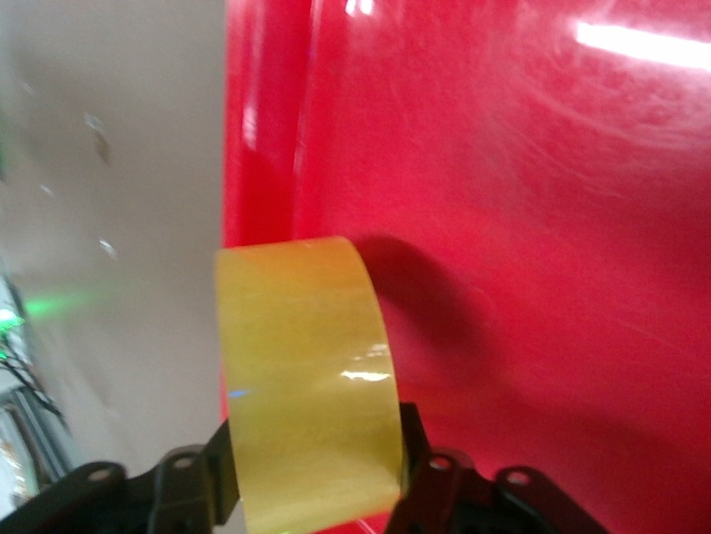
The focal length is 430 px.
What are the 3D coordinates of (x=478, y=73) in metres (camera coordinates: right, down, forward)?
(0.041, -0.066, 0.146)

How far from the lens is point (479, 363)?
175mm

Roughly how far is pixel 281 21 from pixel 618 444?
0.685 ft

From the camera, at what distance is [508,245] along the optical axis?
0.154 meters

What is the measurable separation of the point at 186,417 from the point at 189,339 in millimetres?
107

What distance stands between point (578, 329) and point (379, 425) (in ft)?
0.253

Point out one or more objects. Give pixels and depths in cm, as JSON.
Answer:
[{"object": "tape", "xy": [306, 367], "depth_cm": 11.5}, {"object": "tray floor", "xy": [533, 221], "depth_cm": 14.6}]

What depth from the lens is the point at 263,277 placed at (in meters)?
0.130

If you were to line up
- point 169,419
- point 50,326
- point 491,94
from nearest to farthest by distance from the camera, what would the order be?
point 491,94 → point 169,419 → point 50,326

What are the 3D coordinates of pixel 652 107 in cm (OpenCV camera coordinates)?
(8.0, -4.4, 11.6)

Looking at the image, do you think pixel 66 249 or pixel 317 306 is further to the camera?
pixel 66 249

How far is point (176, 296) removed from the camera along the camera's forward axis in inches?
14.50

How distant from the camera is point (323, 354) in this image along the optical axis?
0.386 ft

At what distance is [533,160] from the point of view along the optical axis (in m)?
0.141

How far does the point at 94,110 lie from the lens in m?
0.385

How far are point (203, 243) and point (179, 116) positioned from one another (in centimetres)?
8.8

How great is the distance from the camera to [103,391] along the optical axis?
2.079ft

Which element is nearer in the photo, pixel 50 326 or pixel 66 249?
pixel 66 249
